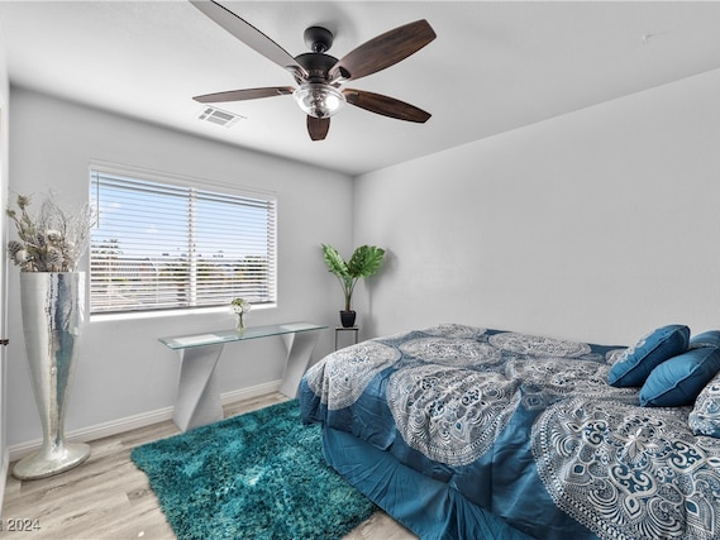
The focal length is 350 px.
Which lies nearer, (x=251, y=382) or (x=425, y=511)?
(x=425, y=511)

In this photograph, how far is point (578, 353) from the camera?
7.41 feet

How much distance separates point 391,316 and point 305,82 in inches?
109

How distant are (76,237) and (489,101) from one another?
3.00 metres

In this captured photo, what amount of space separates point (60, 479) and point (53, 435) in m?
0.28

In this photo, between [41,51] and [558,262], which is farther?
[558,262]

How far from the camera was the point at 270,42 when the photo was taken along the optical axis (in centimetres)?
146

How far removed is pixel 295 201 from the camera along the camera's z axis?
3938 mm

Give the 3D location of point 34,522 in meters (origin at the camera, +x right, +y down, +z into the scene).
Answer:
(-1.67, 1.30, 1.85)

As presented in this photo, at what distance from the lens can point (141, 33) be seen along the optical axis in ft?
6.09

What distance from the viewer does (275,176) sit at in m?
3.76

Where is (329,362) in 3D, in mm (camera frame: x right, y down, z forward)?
(-192, 597, 2252)

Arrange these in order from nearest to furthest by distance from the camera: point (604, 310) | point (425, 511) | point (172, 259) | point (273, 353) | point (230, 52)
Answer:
point (425, 511), point (230, 52), point (604, 310), point (172, 259), point (273, 353)

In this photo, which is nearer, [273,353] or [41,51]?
[41,51]

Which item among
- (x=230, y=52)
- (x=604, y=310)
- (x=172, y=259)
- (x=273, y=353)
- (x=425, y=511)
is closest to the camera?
(x=425, y=511)

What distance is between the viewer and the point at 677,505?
0.98m

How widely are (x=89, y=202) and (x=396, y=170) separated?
9.37 ft

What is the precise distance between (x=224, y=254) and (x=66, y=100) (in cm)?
160

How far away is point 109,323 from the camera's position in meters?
2.80

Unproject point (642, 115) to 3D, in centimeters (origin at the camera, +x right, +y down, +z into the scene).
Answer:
(197, -107, 234)

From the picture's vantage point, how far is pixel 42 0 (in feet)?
5.44

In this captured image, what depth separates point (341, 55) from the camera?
6.61 ft

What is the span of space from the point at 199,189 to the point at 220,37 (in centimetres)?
168
